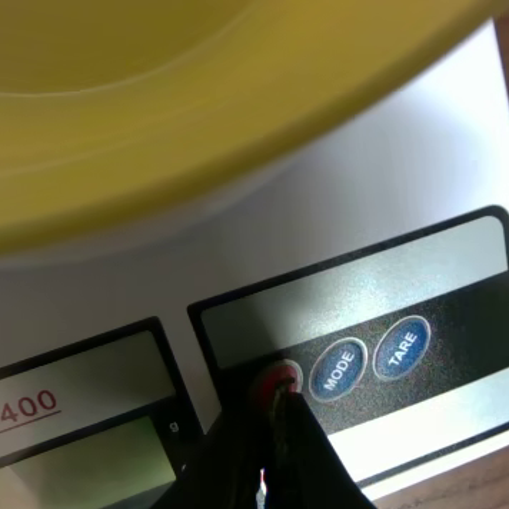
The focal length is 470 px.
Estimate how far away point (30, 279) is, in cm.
8.1
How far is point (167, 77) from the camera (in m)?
0.081
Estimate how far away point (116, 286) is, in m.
0.084
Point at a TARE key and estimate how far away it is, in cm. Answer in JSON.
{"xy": [405, 348], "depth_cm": 9.8}
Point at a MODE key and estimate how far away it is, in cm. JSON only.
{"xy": [338, 371], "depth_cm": 9.7}
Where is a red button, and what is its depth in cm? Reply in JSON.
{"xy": [278, 378], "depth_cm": 9.4}
